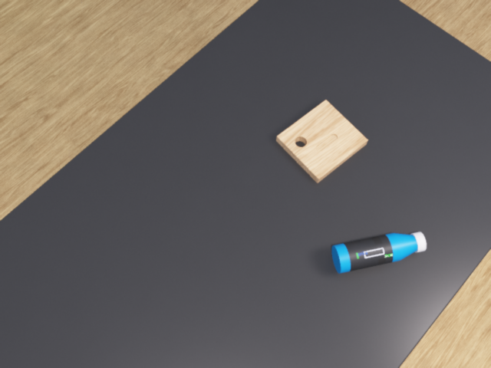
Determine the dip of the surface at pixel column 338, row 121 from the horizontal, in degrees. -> around 0 degrees
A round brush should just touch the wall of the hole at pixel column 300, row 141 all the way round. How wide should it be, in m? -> around 0.02 m
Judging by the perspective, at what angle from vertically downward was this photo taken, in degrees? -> around 24 degrees
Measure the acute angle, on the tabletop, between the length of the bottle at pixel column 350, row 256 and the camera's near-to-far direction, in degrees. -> around 74 degrees
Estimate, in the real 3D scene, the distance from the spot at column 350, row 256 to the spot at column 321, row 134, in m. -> around 0.22 m
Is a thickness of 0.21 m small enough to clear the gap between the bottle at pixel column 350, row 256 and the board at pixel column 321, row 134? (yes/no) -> no
